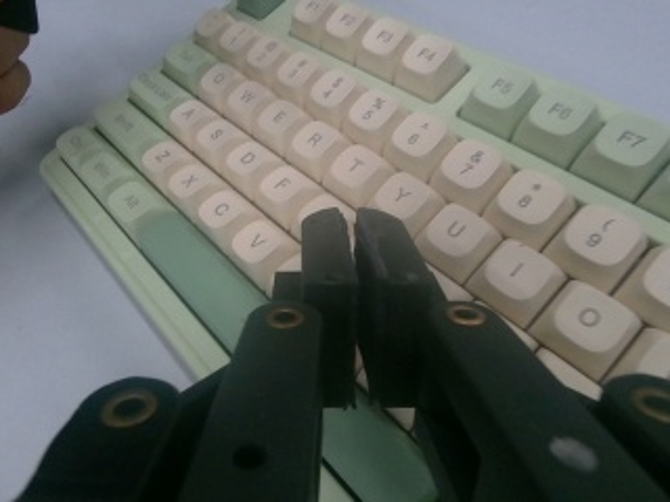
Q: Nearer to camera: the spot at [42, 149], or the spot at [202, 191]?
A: The spot at [202, 191] is closer.
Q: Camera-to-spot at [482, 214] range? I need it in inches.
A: The camera is 5.1 inches from the spot at [482, 214].
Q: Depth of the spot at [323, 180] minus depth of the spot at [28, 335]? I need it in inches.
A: I'd say -0.9 inches.
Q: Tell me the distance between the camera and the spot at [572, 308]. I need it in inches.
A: It's about 4.2 inches away.
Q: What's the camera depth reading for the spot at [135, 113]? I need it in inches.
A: I'd estimate 7.1 inches.
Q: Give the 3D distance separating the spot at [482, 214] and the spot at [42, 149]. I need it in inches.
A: Estimated: 8.6 inches.
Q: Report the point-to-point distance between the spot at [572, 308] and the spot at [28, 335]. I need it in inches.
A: ~7.3 inches
